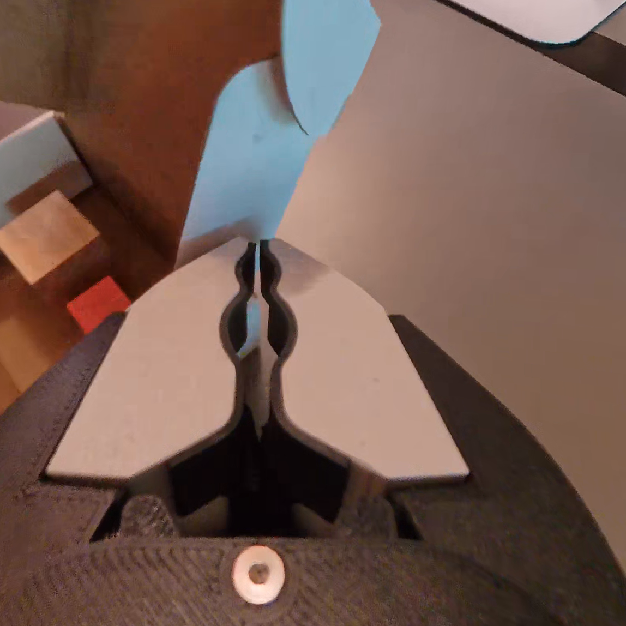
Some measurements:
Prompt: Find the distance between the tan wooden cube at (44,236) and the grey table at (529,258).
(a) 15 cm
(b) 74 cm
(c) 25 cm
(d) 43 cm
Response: c

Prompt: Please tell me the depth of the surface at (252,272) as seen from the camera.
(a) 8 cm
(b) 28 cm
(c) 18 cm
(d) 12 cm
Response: d

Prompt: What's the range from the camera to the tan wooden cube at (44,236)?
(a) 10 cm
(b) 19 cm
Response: b

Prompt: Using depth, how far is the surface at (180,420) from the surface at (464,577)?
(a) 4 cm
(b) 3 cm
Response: a

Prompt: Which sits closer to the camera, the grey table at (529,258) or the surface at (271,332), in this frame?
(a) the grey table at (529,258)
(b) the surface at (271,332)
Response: b

